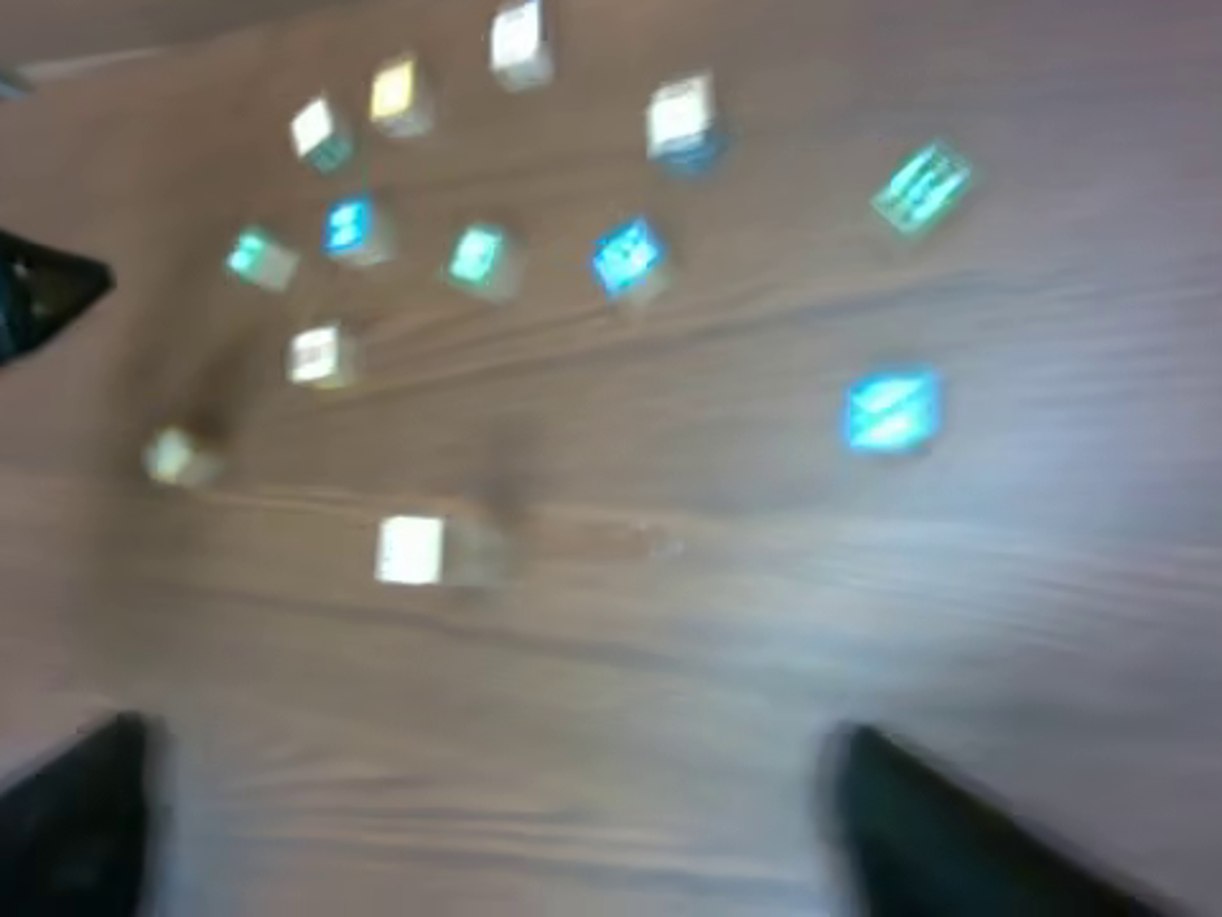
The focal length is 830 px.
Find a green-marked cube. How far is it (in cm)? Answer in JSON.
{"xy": [482, 271], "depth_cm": 48.2}
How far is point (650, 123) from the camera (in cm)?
44.5
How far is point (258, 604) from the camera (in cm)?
56.4
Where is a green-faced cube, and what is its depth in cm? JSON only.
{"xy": [260, 263], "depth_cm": 57.9}
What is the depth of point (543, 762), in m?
0.452
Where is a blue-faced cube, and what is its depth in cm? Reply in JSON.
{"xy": [894, 398], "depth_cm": 36.6}
